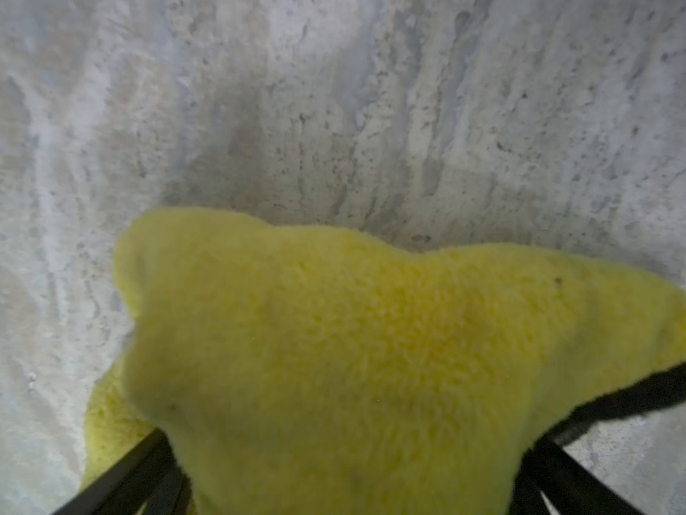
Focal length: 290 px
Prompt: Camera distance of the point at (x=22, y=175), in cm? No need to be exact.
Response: 8 cm.

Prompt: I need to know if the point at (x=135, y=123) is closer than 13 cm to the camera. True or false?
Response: True.

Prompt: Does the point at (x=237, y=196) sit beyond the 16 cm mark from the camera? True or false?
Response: False.

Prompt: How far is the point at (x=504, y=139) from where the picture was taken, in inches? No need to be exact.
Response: 3 in.

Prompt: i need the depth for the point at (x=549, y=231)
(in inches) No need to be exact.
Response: 4 in.

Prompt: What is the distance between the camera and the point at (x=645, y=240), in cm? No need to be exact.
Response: 9 cm.

